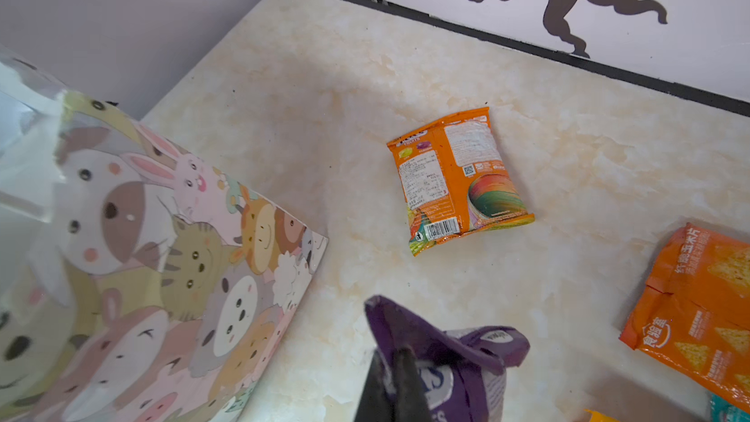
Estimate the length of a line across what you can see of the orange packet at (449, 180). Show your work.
Actual span ≈ 11.6 cm
Edge pixels: (404, 193), (504, 165)
Span in the image = √((504 - 404)² + (193 - 165)²) = 104 px
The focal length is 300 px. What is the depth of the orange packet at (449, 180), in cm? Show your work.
Distance = focal length · actual span / span in the image = 300 · 11.6 / 104 = 33.5 cm
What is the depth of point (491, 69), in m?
0.438
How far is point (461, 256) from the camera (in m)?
0.331
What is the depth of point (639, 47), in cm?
39.6
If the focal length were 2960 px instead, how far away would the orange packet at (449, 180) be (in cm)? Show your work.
Distance = focal length · actual span / span in the image = 2960 · 11.6 / 104 = 330.2 cm
